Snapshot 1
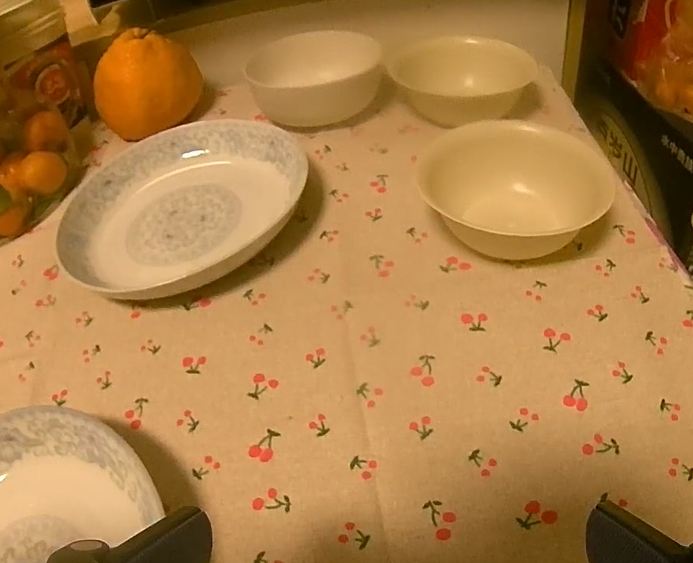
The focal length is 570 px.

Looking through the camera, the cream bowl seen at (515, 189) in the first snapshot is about 14.1 inches away.
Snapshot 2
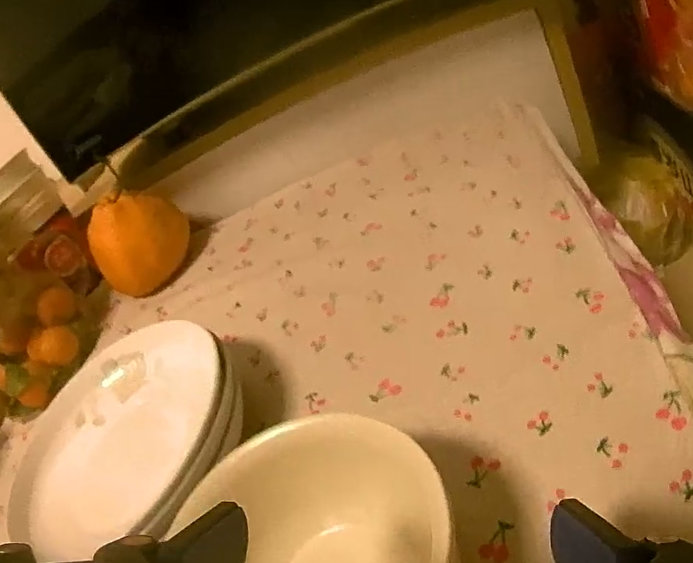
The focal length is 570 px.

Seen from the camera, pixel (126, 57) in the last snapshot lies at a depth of 16.9 inches.
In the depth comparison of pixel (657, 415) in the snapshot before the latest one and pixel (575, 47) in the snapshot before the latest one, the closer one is pixel (657, 415) in the snapshot before the latest one.
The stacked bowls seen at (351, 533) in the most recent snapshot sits 7.8 inches from the camera.
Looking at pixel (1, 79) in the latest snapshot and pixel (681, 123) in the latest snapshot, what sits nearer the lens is pixel (1, 79) in the latest snapshot.
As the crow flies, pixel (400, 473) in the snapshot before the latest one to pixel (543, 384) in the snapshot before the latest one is 3.3 inches.
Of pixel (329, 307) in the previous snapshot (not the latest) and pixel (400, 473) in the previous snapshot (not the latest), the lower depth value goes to pixel (400, 473) in the previous snapshot (not the latest).
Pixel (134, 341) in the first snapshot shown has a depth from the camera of 12.5 inches.
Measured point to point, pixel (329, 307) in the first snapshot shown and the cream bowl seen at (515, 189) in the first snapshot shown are 5.7 inches apart.
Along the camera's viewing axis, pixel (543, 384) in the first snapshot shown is 10.4 inches out.
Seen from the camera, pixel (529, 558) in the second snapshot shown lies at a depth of 7.2 inches.
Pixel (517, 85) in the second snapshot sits 19.6 inches from the camera.
